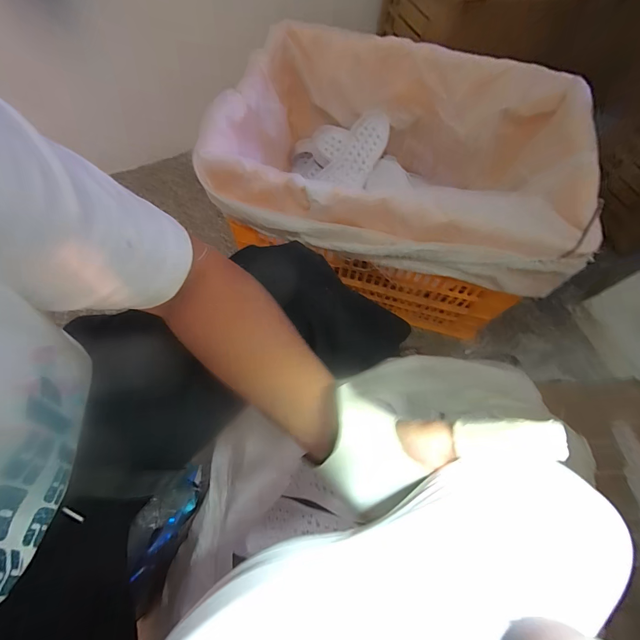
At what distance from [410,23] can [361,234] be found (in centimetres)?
81.6

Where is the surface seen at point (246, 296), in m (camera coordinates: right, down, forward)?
(-0.067, -0.022, 0.284)

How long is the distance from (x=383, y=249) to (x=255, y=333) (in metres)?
0.34

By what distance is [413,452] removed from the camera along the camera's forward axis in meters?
0.22

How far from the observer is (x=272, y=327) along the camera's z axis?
280 millimetres

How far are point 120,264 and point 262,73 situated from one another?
0.65 metres

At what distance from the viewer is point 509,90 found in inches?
27.29

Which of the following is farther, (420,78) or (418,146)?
(418,146)

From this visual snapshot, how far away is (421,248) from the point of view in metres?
0.53

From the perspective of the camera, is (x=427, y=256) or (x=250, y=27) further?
(x=250, y=27)

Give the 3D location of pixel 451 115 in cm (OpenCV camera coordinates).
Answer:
(32.6, -50.5, 77.7)

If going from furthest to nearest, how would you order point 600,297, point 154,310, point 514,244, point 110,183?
point 600,297 → point 514,244 → point 154,310 → point 110,183

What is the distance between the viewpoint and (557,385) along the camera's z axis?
33.17 inches

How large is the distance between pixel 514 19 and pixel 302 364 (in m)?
1.04

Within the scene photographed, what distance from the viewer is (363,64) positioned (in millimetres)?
763

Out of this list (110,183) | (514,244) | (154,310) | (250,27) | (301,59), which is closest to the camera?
(110,183)

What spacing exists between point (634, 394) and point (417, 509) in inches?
33.31

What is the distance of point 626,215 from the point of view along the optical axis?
94.0 cm

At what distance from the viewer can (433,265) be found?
56.2 centimetres

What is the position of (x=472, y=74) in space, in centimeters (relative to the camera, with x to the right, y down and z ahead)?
(34.0, -54.8, 70.2)

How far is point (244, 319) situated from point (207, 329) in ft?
0.11

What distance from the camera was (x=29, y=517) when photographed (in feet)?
0.75

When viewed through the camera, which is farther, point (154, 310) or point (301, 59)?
point (301, 59)
